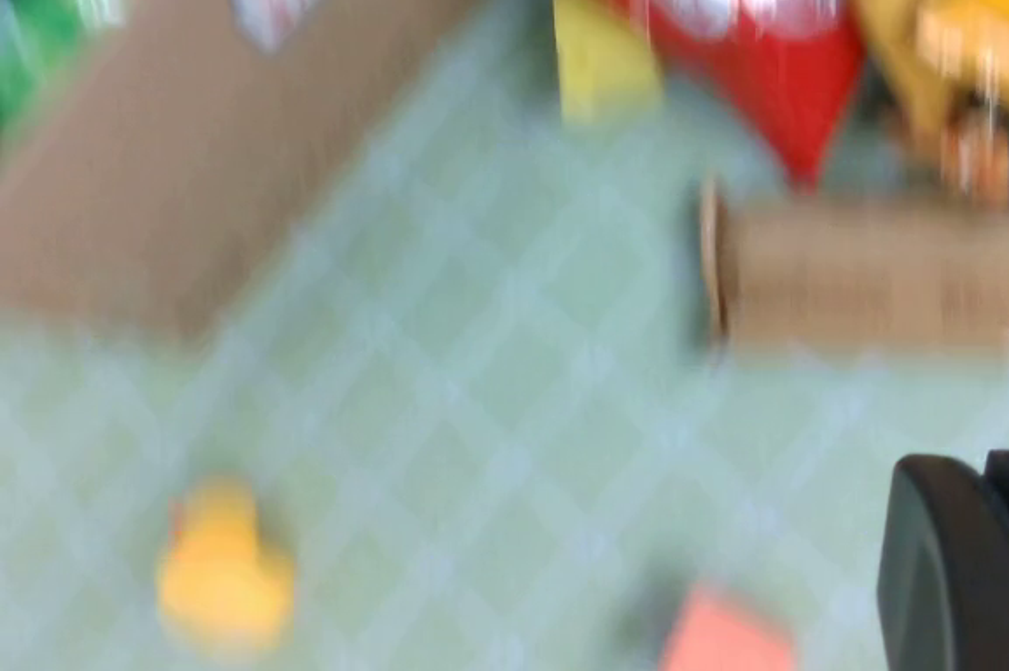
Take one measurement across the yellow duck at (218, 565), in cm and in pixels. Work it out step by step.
Actual span ≈ 5.1 cm
Edges: (158, 565), (292, 565)
Span in the image = 292 − 158 = 134 px
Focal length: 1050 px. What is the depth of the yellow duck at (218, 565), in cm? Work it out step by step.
Distance from the camera = focal length × actual span ÷ span in the image = 1050 × 5.1 ÷ 134 = 40.0 cm
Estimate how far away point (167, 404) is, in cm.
46.3
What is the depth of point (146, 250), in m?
0.37
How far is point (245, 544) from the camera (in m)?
0.41
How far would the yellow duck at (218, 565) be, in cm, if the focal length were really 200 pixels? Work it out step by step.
Distance from the camera = focal length × actual span ÷ span in the image = 200 × 5.1 ÷ 134 = 7.6 cm
